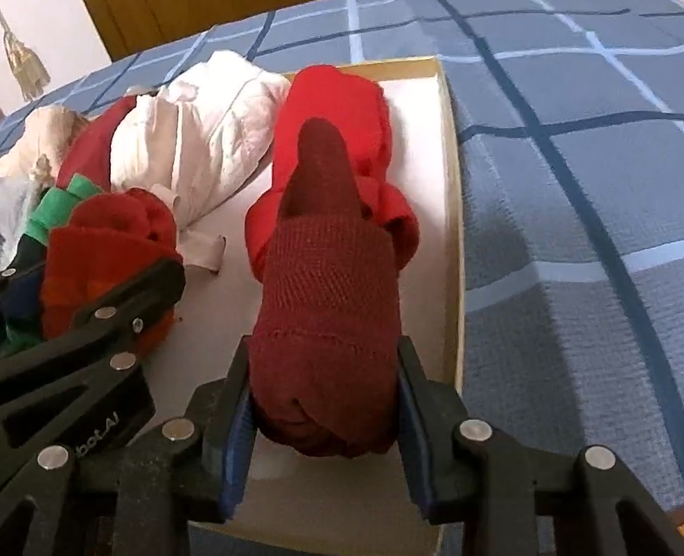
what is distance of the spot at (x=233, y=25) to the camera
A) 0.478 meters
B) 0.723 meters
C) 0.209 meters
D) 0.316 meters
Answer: A) 0.478 meters
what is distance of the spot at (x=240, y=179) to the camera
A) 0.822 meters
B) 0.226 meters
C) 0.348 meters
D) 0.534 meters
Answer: B) 0.226 meters
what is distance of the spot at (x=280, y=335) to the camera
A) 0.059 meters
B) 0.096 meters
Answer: B) 0.096 meters
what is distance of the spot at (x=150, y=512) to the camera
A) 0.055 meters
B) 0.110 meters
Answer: A) 0.055 meters
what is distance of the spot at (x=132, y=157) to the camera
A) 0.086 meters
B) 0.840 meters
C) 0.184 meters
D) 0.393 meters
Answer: C) 0.184 meters
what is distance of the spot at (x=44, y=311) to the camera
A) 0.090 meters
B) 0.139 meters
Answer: B) 0.139 meters
